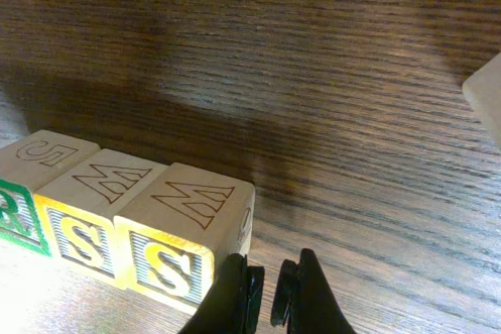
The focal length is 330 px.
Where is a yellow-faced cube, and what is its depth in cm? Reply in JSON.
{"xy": [81, 202], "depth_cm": 9.3}
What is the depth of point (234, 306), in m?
0.06
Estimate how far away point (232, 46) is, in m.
0.09
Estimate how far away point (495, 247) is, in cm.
8.6
